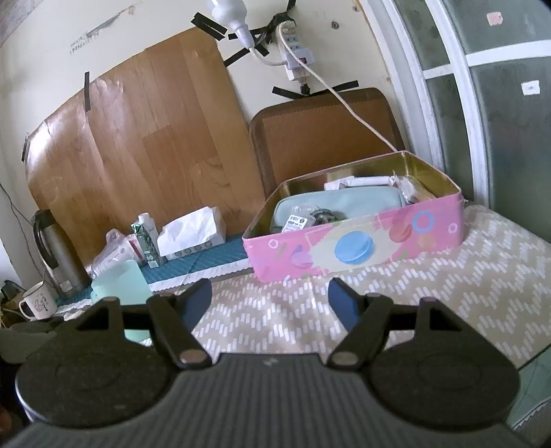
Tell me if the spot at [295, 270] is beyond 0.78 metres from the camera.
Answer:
no
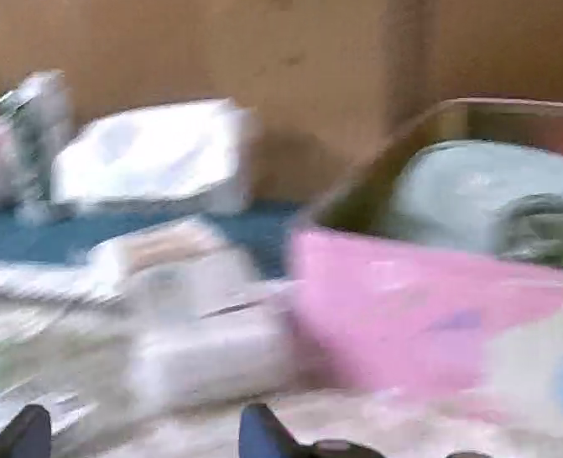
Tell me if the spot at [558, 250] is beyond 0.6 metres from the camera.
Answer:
no
